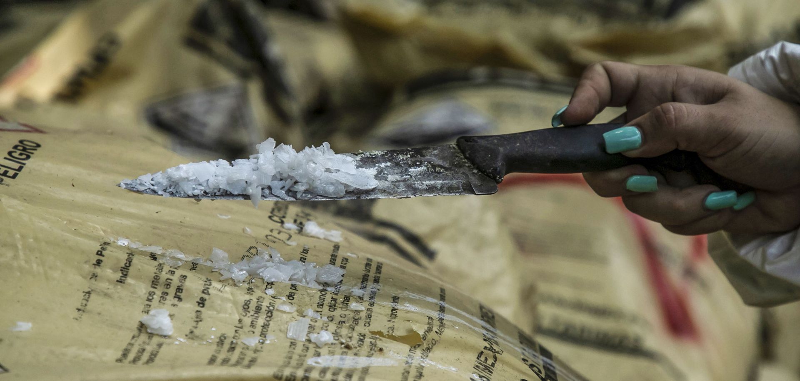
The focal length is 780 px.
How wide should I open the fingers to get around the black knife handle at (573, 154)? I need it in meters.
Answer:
0.023 m
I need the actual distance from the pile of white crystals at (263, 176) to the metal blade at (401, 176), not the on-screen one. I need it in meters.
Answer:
0.064 m
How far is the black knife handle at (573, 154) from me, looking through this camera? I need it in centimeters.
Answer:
38.5 cm
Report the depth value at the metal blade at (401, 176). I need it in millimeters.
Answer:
368 mm
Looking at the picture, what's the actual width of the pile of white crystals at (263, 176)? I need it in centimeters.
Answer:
2.9 cm
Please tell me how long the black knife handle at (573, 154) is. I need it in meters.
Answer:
0.147 m
